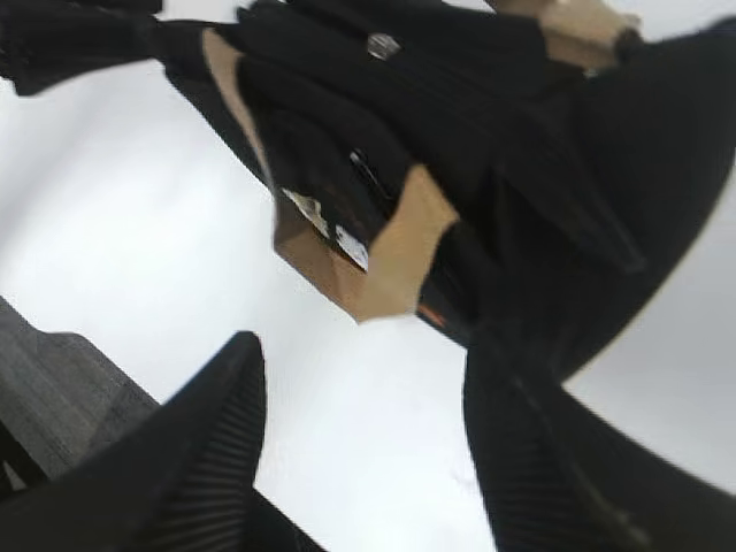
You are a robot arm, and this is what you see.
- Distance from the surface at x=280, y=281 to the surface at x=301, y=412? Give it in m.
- 0.09 metres.
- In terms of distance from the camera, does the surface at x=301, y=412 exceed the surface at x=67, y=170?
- No.
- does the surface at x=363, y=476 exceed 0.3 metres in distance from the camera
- Yes.
